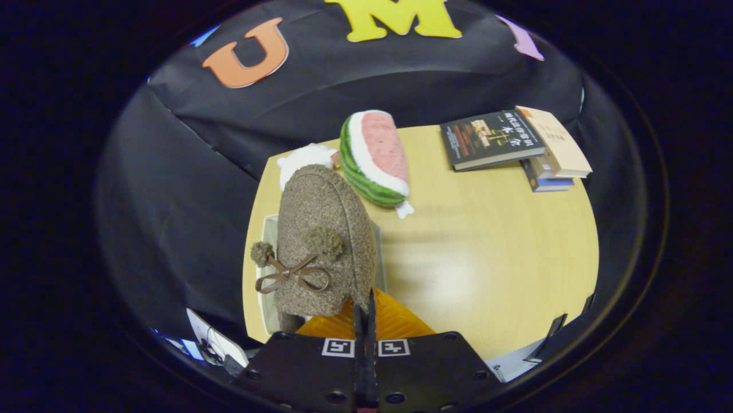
* **the watermelon-slice plush located at 375,158 distance from lens:** 36.4 cm
* **the pale wooden worktop located at 486,241 depth (from camera):** 34.9 cm
* **the spot at pixel 392,124 or the spot at pixel 476,303 in front:** The spot at pixel 476,303
* **greater camera distance (the spot at pixel 355,107, the spot at pixel 400,257):** The spot at pixel 355,107
* **the spot at pixel 412,279 depth (from camera):** 35.9 cm
* **the spot at pixel 236,105 vs the spot at pixel 418,249 farther:** The spot at pixel 236,105
